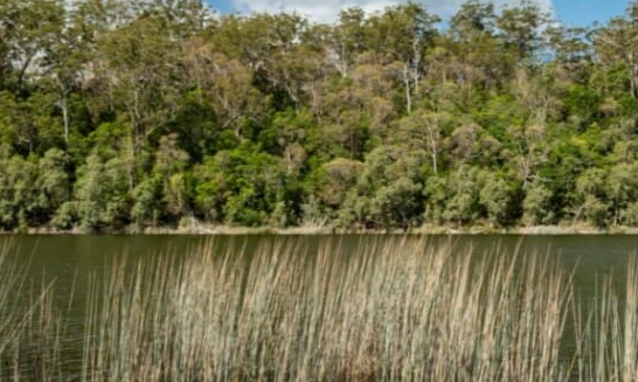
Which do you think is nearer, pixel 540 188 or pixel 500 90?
pixel 540 188

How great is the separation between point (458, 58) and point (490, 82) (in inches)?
159

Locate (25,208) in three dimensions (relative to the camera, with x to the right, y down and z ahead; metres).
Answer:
(-21.36, 1.35, 49.79)

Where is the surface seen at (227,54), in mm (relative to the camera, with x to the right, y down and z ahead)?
(-9651, -14428, 73574)

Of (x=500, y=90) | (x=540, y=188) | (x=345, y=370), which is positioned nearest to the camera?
(x=345, y=370)

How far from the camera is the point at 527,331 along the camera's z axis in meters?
8.45

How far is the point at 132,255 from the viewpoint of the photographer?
3094 centimetres

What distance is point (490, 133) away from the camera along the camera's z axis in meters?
60.6

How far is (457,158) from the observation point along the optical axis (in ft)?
192

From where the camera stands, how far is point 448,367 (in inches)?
324

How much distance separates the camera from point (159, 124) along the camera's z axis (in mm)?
60332

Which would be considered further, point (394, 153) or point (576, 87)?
point (576, 87)

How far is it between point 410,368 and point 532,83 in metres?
60.0

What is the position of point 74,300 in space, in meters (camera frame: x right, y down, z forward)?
(-6.61, 2.98, 18.83)

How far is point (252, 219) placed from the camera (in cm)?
5223

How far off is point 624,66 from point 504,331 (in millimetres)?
75009

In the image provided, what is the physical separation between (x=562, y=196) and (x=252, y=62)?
35.9 m

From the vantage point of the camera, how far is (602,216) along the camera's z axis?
169ft

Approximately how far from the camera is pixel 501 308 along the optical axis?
884 centimetres

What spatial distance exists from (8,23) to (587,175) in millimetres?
53798

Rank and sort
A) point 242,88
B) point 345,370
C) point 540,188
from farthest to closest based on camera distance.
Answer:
point 242,88, point 540,188, point 345,370

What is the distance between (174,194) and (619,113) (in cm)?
4015

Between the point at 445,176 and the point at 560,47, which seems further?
the point at 560,47
